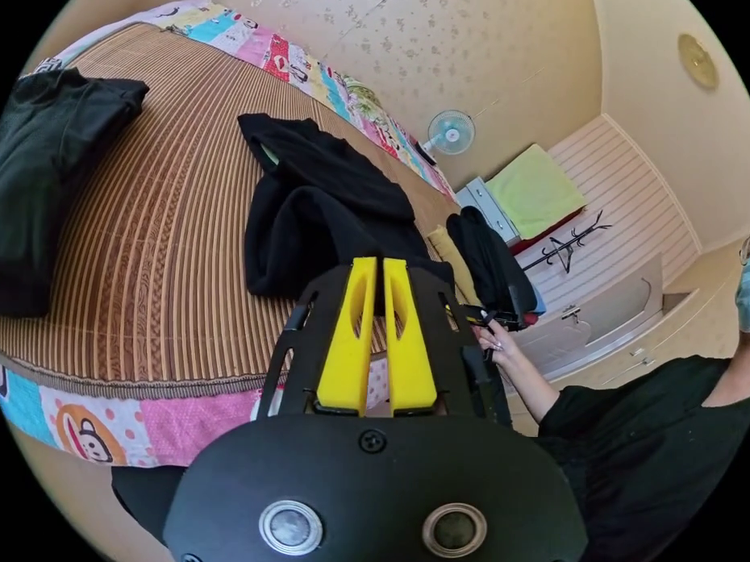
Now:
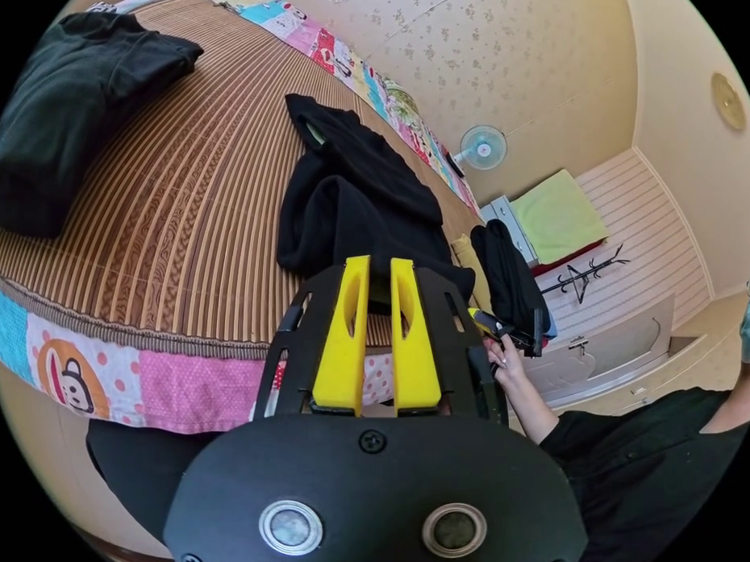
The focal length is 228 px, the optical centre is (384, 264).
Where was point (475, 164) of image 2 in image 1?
[445, 150]
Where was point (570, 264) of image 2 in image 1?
[552, 235]
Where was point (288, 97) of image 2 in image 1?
[240, 118]
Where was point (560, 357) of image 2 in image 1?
[554, 328]
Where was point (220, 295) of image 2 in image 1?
[199, 337]
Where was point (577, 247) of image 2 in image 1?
[557, 218]
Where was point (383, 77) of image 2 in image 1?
[342, 75]
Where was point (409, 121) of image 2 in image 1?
[373, 116]
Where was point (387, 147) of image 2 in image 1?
[350, 150]
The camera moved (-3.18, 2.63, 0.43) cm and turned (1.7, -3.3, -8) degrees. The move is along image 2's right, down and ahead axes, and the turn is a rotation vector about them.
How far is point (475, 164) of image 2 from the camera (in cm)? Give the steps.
In image 1: (445, 150)
Lens distortion: too large to triangulate
Depth ≈ 185.8 cm
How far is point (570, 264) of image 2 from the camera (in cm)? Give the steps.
In image 1: (552, 235)
Lens distortion: too large to triangulate
Depth ≈ 239.4 cm
